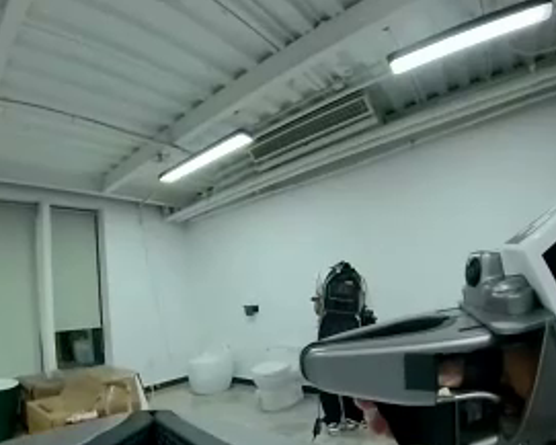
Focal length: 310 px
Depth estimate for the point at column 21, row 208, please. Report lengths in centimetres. Roughly 269.6 cm.
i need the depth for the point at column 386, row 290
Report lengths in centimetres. Roughly 329.8 cm.
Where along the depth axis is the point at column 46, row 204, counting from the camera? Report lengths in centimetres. Roughly 289.2 cm.
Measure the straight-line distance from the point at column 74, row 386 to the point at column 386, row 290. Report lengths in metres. Roughly 3.114 m.
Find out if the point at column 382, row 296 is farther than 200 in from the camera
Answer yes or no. No.
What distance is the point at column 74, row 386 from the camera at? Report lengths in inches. Roughly 77.0 in.
